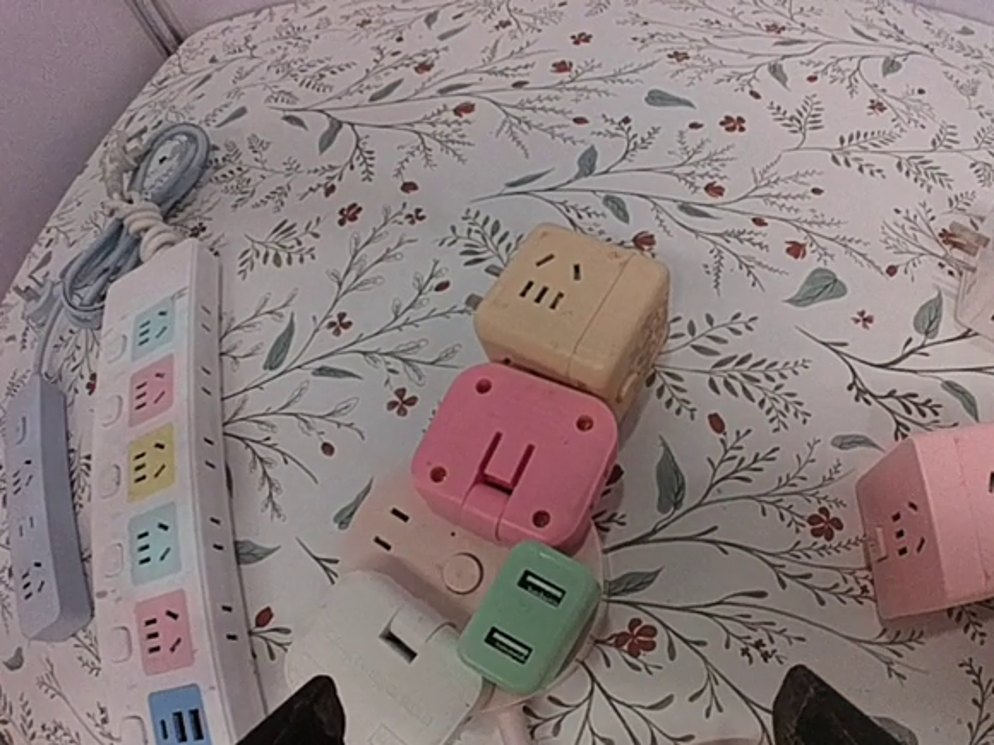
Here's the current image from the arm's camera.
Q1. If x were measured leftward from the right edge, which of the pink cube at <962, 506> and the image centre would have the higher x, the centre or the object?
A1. the centre

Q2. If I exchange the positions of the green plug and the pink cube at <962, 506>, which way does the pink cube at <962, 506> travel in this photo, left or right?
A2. left

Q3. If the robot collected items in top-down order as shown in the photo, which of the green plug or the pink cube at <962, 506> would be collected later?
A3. the green plug

